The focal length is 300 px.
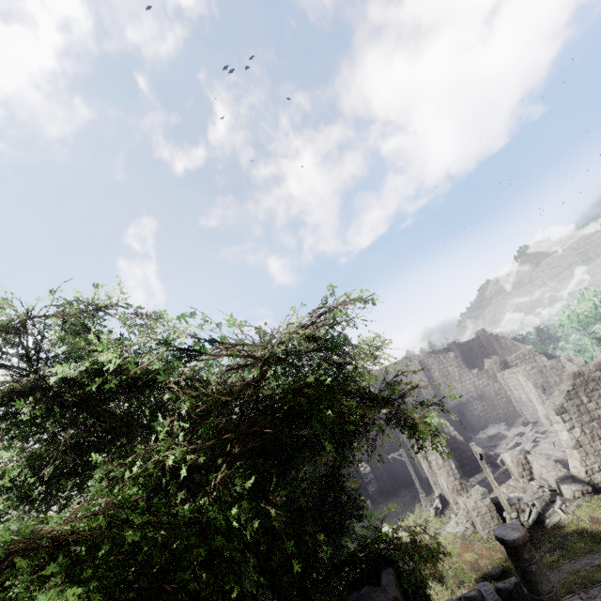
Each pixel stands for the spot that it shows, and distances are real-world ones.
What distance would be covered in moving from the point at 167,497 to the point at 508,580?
959 centimetres

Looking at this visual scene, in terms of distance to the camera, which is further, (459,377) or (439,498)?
(459,377)

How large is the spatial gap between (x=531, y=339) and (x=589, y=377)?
5033cm

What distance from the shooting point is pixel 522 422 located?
1302 inches

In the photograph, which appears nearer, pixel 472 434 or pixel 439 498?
pixel 439 498

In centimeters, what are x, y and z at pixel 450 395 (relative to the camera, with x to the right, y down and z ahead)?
(258, 164, 518)

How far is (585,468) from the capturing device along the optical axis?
17.4 metres

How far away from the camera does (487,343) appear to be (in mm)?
46938

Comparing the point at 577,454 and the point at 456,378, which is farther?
the point at 456,378

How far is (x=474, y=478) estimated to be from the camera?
84.0 feet

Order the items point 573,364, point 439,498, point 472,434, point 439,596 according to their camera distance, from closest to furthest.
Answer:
point 439,596, point 439,498, point 573,364, point 472,434

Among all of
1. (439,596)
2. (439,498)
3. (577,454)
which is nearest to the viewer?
(439,596)

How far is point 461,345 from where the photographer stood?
4822 centimetres

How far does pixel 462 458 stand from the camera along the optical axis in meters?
27.0

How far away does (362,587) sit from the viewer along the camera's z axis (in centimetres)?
490

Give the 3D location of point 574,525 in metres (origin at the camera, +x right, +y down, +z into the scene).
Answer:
(13.61, 11.18, 14.94)

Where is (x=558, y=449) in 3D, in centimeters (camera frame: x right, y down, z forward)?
(2104, 1215, 2453)

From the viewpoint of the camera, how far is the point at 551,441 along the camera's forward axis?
26656 millimetres

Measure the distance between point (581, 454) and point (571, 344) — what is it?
29.6m

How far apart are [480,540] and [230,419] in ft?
63.3

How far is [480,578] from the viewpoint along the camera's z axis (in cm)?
1423

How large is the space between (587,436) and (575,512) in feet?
15.0

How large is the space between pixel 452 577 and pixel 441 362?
27.8 meters
